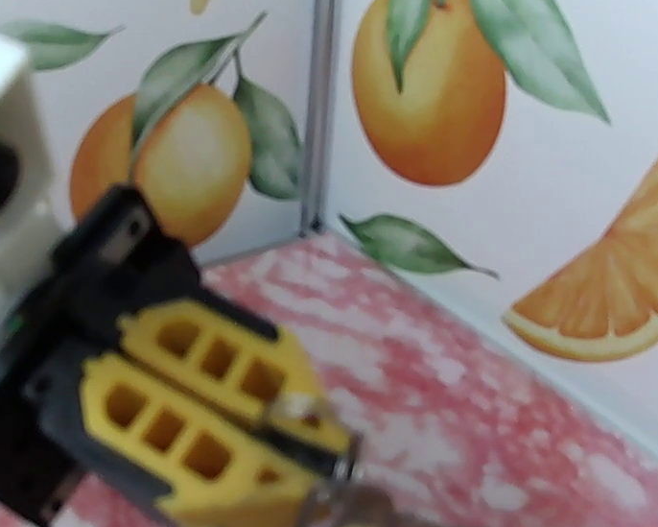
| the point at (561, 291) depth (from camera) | 70.9 centimeters |
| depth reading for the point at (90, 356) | 14.8 centimeters |
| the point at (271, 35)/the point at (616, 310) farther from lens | The point at (271, 35) |
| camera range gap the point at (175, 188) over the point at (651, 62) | 34.4 centimeters |
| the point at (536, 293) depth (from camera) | 73.9 centimeters |
